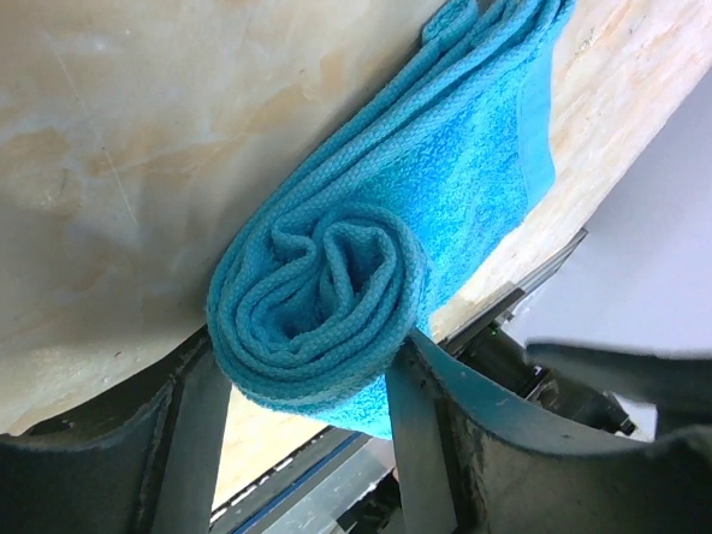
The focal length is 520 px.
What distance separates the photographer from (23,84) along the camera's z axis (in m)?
0.064

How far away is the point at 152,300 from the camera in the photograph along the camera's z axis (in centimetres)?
11.6

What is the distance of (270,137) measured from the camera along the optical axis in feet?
0.360

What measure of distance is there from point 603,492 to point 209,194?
0.285ft

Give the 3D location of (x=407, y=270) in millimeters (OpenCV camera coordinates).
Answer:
(12, 1, 124)

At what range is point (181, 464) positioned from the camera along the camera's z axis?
0.286 feet

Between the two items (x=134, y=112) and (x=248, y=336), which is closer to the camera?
(x=134, y=112)

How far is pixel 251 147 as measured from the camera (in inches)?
4.22

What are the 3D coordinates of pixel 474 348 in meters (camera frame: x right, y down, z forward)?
(0.114, 0.079, 0.522)

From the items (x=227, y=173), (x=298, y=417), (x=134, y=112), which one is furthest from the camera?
(x=298, y=417)

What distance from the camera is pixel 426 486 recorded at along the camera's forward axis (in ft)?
0.318

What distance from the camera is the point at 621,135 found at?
0.433m

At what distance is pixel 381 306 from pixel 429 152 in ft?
0.138

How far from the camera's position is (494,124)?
14.9 cm

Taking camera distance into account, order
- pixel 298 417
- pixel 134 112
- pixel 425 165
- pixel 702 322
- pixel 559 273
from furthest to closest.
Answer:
pixel 559 273
pixel 702 322
pixel 298 417
pixel 425 165
pixel 134 112

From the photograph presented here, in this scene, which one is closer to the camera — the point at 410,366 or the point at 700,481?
the point at 700,481

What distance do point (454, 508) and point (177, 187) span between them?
74mm

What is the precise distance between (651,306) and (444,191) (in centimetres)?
71.3

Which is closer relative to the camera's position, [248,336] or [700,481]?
[700,481]

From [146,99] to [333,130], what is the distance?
5.4 centimetres

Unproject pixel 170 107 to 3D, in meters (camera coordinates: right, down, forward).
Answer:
(-0.031, -0.027, 0.085)

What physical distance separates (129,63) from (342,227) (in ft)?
0.204

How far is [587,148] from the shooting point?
0.373 meters
